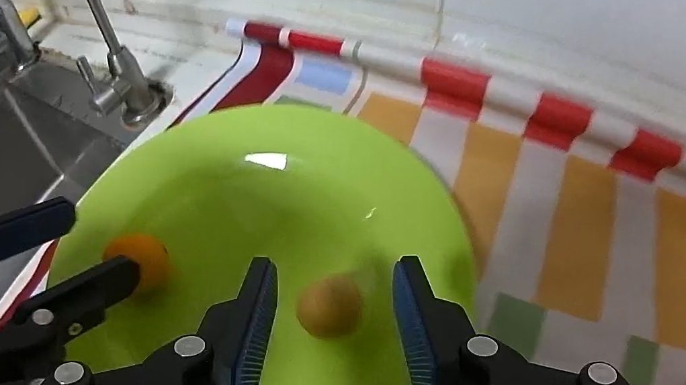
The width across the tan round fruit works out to 1.2 in.
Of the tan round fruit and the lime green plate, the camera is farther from the lime green plate.
